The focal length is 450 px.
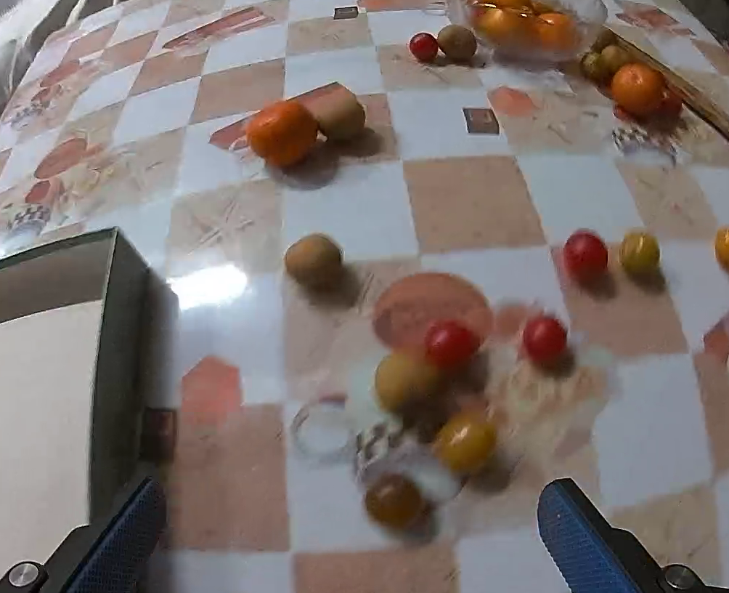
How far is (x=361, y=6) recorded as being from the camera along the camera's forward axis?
335 mm

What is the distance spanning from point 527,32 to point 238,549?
0.35 metres

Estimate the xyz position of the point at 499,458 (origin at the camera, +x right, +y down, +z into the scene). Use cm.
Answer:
(5.5, 6.5, 16.8)

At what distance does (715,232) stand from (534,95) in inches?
5.78

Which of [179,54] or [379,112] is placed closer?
[379,112]

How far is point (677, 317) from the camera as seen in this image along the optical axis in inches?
7.47

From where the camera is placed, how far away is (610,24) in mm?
322

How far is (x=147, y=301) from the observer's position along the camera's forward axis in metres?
0.21

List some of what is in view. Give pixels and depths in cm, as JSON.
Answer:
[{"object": "bright orange mandarin", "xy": [282, 132], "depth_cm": 22.4}, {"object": "box", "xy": [4, 392], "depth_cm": 19.1}, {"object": "table", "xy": [491, 203], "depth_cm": 22.5}, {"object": "dull brown kiwi", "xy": [342, 116], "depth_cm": 23.6}]

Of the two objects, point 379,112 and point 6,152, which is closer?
point 379,112

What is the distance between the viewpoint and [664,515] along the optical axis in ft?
0.49

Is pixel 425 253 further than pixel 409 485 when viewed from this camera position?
Yes

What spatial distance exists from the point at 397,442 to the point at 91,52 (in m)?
0.48

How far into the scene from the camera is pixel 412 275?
0.21m

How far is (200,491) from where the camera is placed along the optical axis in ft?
0.55

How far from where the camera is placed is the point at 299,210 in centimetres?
23.1

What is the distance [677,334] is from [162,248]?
0.28m

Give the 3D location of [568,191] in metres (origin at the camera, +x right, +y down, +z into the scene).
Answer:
(0.113, -0.061, 0.228)
